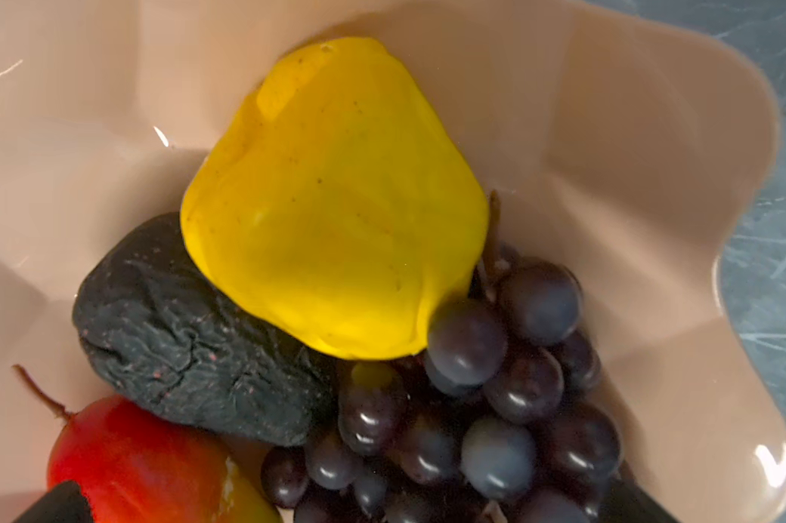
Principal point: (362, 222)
1. How is the grapes positioned relative to the gripper's fingertips? Answer with x, y, z in centimeters, where the camera axes are x right, y up, z backward.
(3.0, -0.3, -3.3)
2. To reach the avocado, what x, y, z offset in centimeters should be added to the fingertip position? Axes are the camera's: x right, y up, z backward.
(-4.2, 1.8, -4.6)
3. If the gripper had to move its fingertip point to the mango, what x, y, z displacement in centimeters along the camera axes (x right, y up, z backward) would that be?
(-5.0, -2.9, -5.0)
